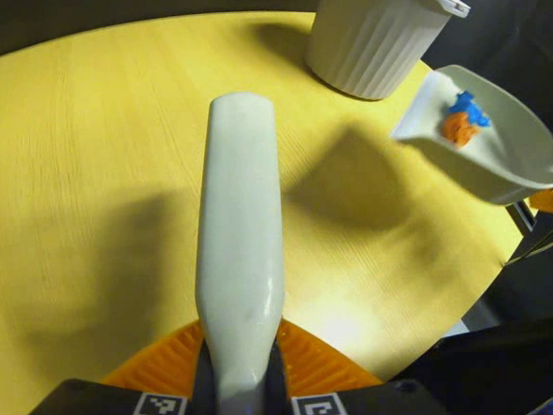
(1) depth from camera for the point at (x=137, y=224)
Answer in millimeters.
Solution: 256 mm
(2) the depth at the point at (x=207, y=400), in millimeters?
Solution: 80 mm
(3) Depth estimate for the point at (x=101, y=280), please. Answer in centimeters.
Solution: 22.5 cm
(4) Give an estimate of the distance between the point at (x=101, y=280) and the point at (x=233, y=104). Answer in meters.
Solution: 0.205 m
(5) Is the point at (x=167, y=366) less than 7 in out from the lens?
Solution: yes
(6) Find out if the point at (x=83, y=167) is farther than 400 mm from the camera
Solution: no
